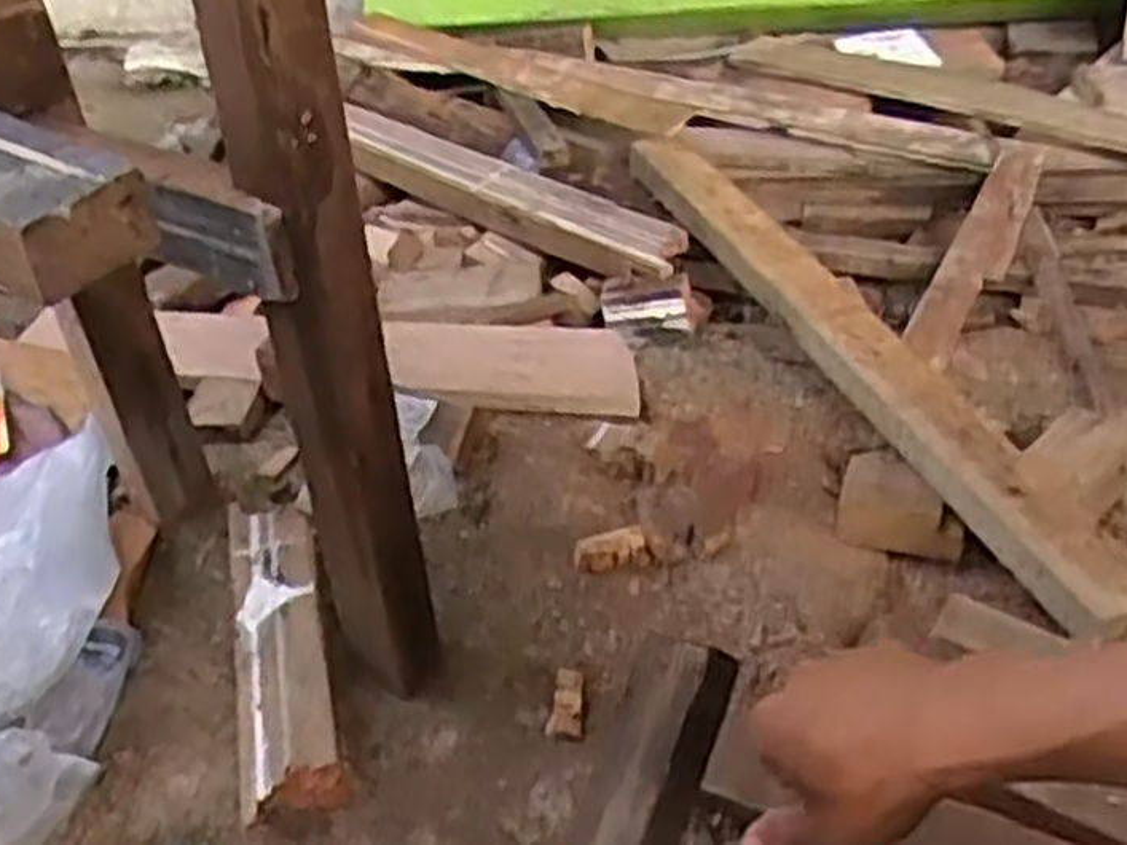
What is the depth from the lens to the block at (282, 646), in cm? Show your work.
Opposite edges: (282, 507), (296, 810)
Physical span across the line of sight ≈ 20.6 cm
Span in the image = sqrt((296 - 282)^2 + (810 - 507)^2) = 303 px
Focal length ≈ 1210 px
Distance = focal length * physical span / span in the image = 1210 * 20.6 / 303 = 82.3 cm
